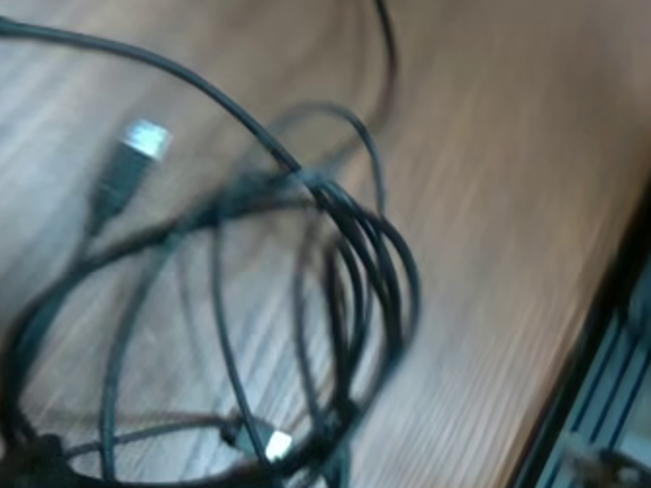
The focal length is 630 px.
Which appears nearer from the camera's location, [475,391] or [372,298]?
[372,298]

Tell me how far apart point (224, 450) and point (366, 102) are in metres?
0.178

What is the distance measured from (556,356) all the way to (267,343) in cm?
20.2

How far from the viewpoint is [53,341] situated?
0.795 ft

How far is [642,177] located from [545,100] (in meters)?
0.109

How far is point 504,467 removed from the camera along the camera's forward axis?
0.372 meters

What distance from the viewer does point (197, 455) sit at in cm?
27.3

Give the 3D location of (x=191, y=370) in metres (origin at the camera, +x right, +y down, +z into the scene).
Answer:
(-0.057, 0.054, 0.271)

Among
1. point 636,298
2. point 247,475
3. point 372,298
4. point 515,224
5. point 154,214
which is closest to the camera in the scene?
point 154,214

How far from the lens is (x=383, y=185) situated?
320 millimetres

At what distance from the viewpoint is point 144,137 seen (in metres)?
0.257

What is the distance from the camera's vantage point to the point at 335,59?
0.304m

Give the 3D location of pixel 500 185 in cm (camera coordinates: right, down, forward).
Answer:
(10.1, -3.4, 36.3)

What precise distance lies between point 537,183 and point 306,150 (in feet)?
0.526

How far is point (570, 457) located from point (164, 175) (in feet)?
0.944

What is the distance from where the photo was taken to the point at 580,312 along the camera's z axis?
40.3 centimetres

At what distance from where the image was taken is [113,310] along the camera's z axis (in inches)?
9.98

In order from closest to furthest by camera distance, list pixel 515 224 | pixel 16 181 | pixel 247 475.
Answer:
pixel 16 181
pixel 247 475
pixel 515 224

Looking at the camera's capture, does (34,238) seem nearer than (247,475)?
Yes

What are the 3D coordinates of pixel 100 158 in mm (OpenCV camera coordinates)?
(-89, -34, 250)

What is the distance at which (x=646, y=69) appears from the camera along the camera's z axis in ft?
1.423

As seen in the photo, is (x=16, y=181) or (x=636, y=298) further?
(x=636, y=298)
